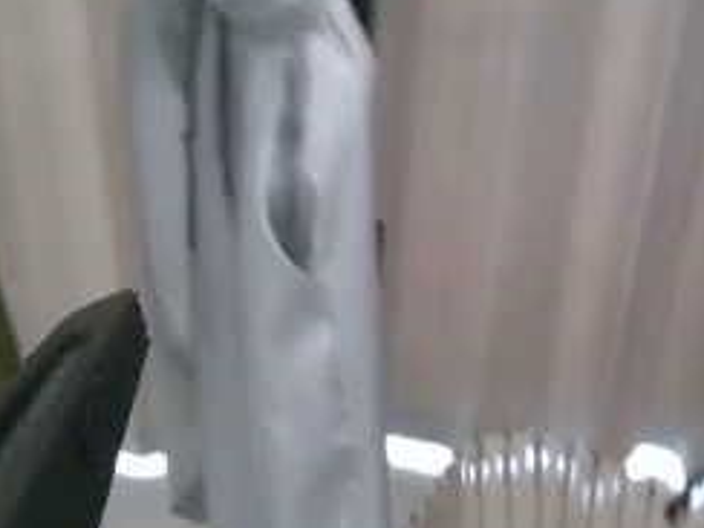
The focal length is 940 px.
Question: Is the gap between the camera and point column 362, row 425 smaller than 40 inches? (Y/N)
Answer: Y.

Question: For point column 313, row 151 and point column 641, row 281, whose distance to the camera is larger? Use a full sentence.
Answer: Comparing point column 641, row 281 and point column 313, row 151, the more distant object is point column 641, row 281.

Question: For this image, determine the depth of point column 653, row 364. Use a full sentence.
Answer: In this image, the depth of point column 653, row 364 is roughly 63.5 inches.

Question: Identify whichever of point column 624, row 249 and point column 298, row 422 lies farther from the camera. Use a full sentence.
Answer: Of point column 624, row 249 and point column 298, row 422, the one farther from the camera is point column 624, row 249.

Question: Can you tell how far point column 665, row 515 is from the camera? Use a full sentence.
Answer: Point column 665, row 515 has a depth from the camera of 34.4 inches.

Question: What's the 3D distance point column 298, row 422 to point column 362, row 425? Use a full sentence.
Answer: Measured in 3D, the distance from point column 298, row 422 to point column 362, row 425 is 1.6 inches.

